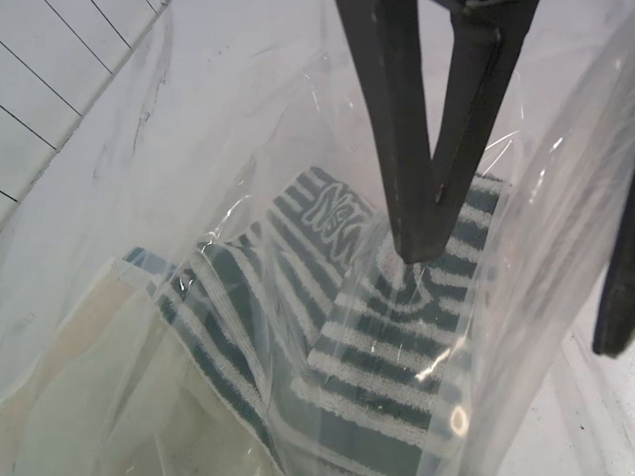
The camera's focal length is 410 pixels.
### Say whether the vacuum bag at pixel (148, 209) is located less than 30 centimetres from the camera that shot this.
Nope.

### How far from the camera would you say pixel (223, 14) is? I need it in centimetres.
Around 66.8 centimetres.

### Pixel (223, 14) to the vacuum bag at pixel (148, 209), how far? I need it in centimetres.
Around 31.5 centimetres.

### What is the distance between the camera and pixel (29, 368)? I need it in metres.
Around 0.462 metres.

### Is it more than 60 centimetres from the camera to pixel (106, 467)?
Nope.

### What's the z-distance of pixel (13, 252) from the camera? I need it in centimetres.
Around 54.5 centimetres.

